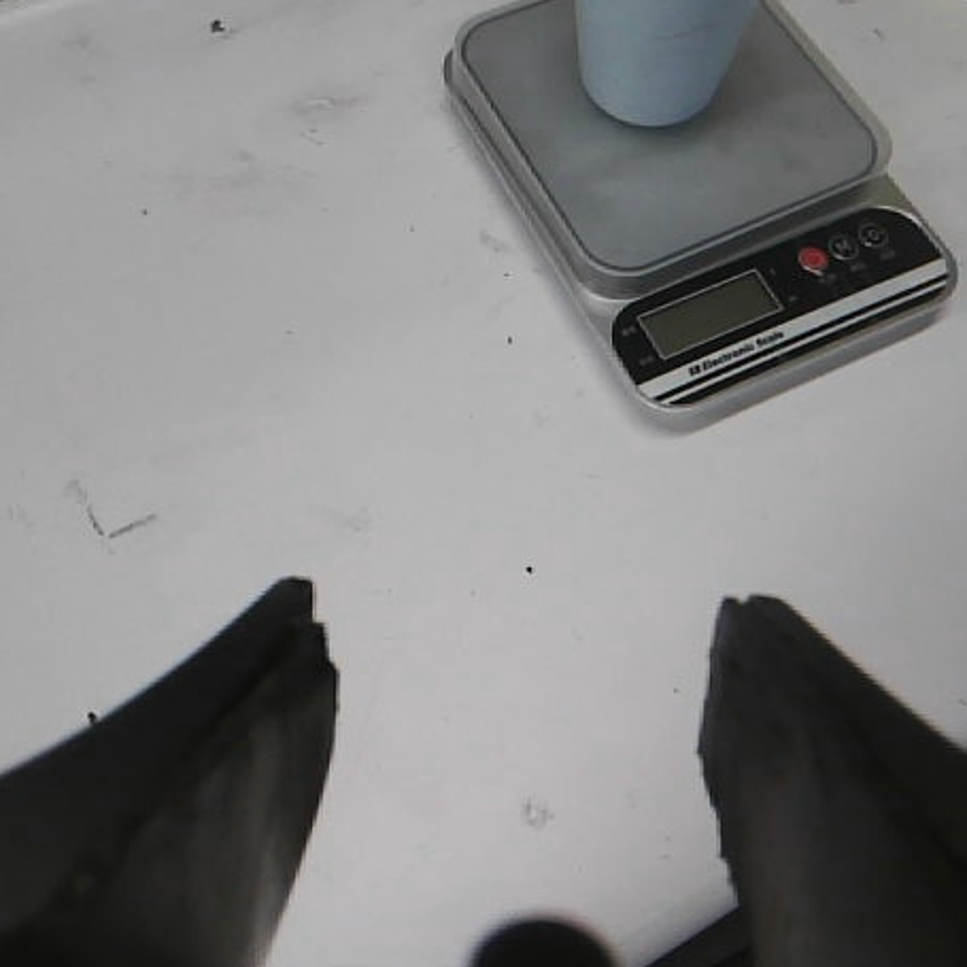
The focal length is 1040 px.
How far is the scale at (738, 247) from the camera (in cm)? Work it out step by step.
True size ≈ 14.7 cm
Opposite edges: (552, 262), (844, 83)
Apparent size = √((844 - 552)² + (262 - 83)²) = 342 px
Distance = focal length · true size / apparent size = 1040 · 14.7 / 342 = 44.7 cm
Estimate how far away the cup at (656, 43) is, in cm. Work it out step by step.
True size ≈ 5.9 cm
Opposite edges: (579, 43), (738, 43)
Apparent size = 738 - 579 = 159 px
Distance = focal length · true size / apparent size = 1040 · 5.9 / 159 = 38.6 cm
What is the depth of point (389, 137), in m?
0.462
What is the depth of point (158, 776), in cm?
7.7
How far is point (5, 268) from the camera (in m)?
0.423
